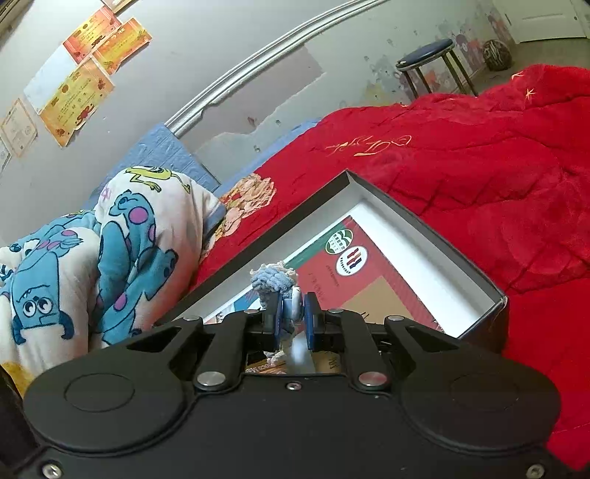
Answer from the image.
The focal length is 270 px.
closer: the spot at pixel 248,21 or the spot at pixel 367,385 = the spot at pixel 367,385
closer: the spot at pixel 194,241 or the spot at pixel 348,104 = the spot at pixel 194,241
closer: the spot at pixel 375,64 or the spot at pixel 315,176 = the spot at pixel 315,176
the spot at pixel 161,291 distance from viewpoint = 395 mm
